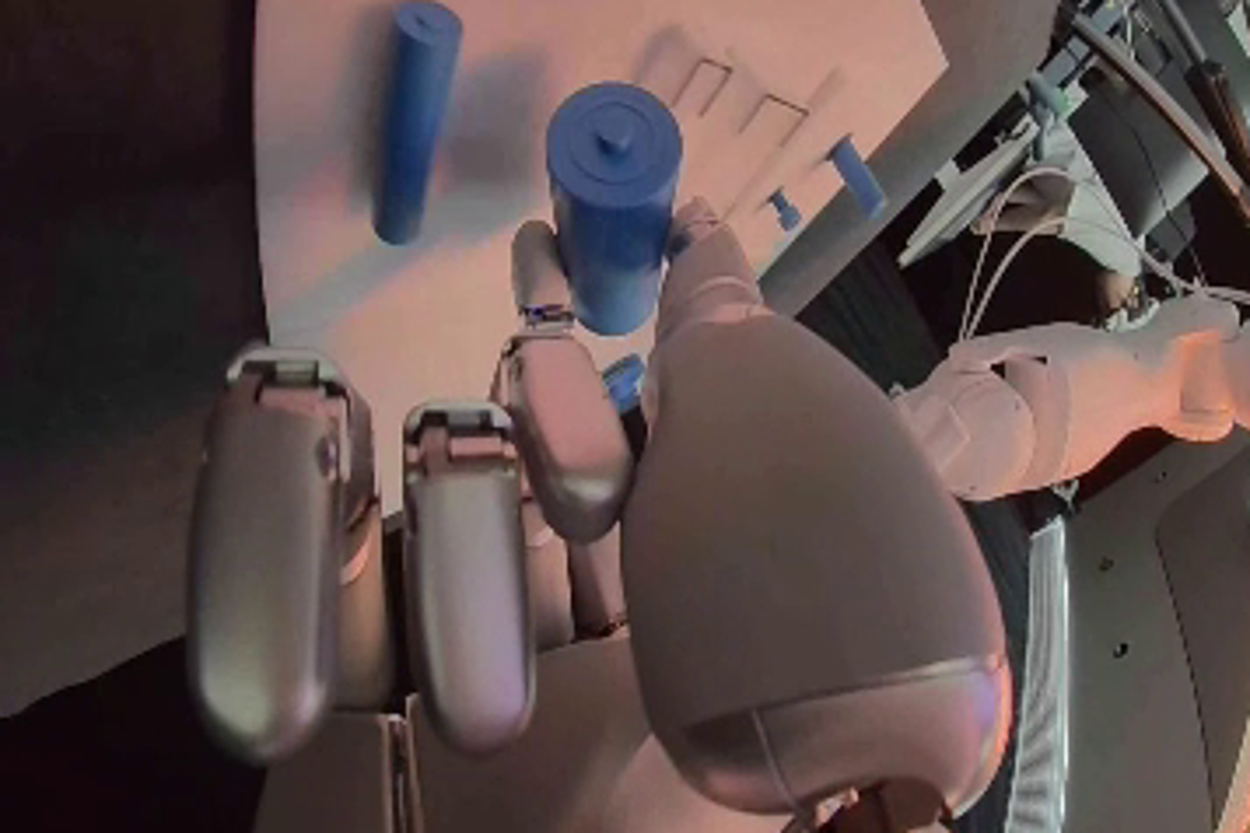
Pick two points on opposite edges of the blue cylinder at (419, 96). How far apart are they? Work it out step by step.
True span ≈ 4.9 cm
Edges: (402, 244), (431, 1)
Span in the image = sqrt((431 - 402)^2 + (244 - 1)^2) = 245 px
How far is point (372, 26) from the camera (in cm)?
7.7
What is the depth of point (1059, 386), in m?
0.304
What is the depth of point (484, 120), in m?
0.116
